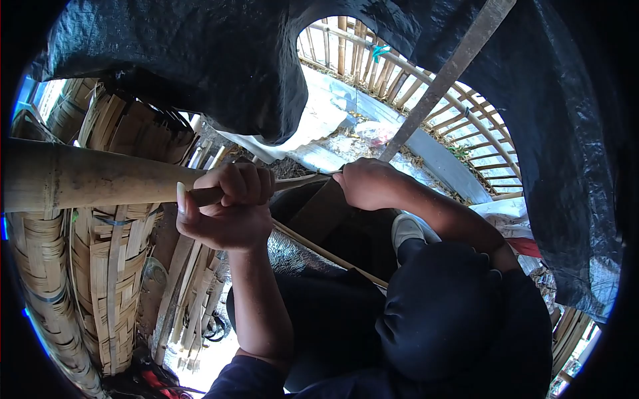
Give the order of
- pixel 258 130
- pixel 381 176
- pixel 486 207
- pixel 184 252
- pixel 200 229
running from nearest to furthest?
pixel 200 229 < pixel 381 176 < pixel 184 252 < pixel 258 130 < pixel 486 207

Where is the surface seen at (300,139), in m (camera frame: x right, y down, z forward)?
(-0.075, -0.247, 0.904)

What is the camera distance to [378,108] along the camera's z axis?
100.3 centimetres

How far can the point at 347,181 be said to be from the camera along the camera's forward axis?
31.4cm

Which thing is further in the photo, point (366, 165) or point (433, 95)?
point (433, 95)

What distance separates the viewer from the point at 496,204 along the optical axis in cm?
75.5

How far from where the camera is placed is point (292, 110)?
2.140ft

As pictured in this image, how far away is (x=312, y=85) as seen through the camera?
1.094 meters

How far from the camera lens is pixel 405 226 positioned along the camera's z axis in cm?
58.8

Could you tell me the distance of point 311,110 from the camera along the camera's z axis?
1.083 meters

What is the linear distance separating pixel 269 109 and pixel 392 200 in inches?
17.02

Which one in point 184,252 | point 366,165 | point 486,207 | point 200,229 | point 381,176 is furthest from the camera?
point 486,207

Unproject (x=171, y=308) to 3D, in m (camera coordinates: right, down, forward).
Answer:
(-0.471, 0.369, 0.455)

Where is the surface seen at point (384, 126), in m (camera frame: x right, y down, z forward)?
(0.340, -0.342, 0.963)

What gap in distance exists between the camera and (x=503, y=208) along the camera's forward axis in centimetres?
68.9

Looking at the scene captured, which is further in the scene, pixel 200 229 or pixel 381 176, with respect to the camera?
pixel 381 176

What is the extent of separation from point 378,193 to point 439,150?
93.8 cm

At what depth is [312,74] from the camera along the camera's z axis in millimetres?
1092

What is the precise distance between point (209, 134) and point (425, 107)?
118.3cm

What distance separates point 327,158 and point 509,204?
0.960 meters

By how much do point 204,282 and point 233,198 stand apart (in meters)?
0.405

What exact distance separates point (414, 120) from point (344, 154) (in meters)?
0.456

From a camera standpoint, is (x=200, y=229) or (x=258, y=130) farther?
(x=258, y=130)
